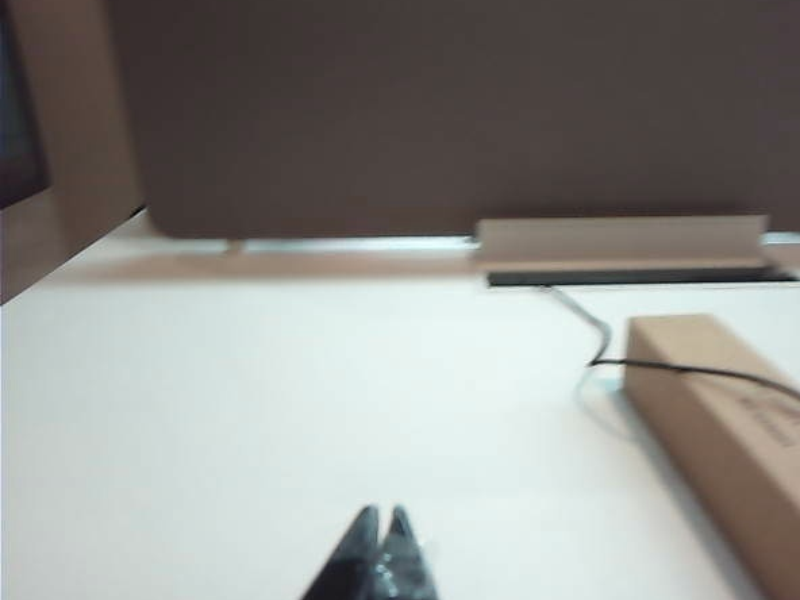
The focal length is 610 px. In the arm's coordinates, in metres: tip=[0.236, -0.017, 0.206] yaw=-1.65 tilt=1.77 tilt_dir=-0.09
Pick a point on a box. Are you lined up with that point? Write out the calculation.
Box: pixel (756, 458)
Going straight down, the gripper lands: below the image
Gap right in the image ≈ 0.165 m
Gap up in the image ≈ 0.194 m
Image right, in the arm's axes = (cos(yaw), sin(yaw)) = (cos(-1.65), sin(-1.65)) = (-0.079, -0.997)
Image up, in the arm's axes = (-sin(yaw), cos(yaw)) = (0.997, -0.079)
Move = gap right × image right + gap up × image up = 0.165 × (-0.079, -0.997) + 0.194 × (0.997, -0.079) = (0.180, -0.180) m
Target = tip + move = (0.236, -0.017) + (0.180, -0.180) = (0.416, -0.197) m
Distance to move = √(0.180² + (-0.180)²) = 0.255 m
Lined up (within 0.02 m)? 0.255 ≥ 0.02, so no
